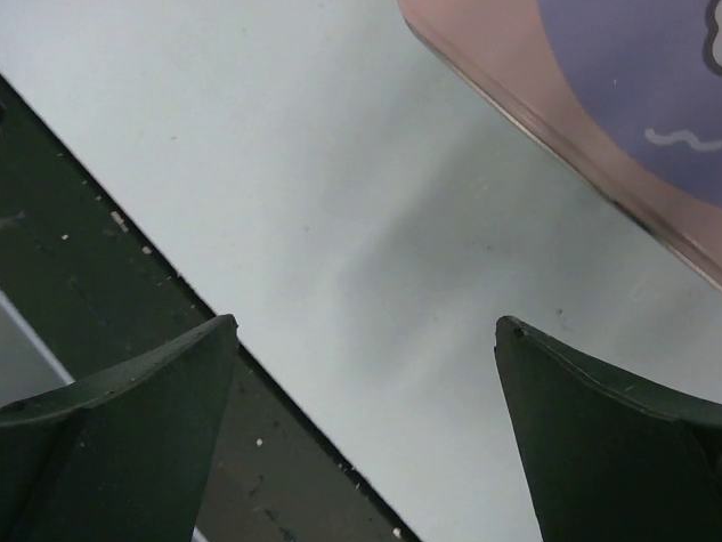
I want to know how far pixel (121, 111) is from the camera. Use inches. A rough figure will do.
10 in, roughly.
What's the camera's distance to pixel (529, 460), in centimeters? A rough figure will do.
12 cm from the camera.
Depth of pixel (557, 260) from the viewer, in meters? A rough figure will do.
0.18 m from the camera.
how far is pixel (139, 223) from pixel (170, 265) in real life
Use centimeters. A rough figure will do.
About 3 cm.
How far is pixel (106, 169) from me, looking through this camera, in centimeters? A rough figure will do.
Maybe 26 cm.
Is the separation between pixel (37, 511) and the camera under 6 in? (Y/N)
Y
